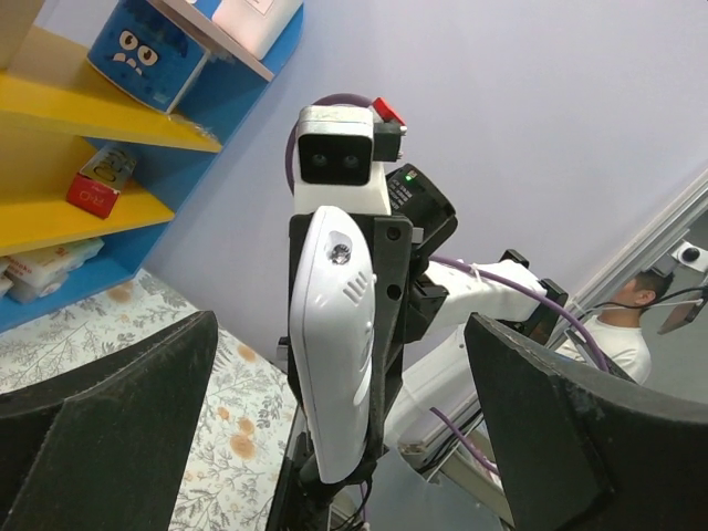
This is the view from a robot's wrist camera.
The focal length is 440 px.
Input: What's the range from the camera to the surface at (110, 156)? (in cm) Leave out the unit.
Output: 56.5
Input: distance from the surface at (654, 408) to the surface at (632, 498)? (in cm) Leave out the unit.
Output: 1.4
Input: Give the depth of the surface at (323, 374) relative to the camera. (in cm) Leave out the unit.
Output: 12.8
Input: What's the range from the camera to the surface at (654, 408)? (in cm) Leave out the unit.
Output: 6.8
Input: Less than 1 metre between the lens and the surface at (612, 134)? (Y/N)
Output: Y
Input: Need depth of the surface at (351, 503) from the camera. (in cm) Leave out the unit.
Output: 65.1
